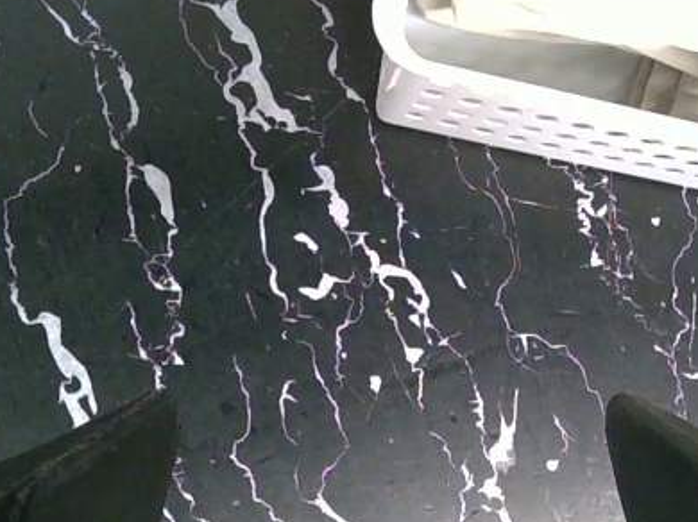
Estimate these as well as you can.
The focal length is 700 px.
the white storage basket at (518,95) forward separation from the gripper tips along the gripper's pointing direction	130 millimetres
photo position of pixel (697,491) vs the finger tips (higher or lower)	lower
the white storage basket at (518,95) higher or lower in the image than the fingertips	higher
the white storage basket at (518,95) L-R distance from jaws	42 millimetres right
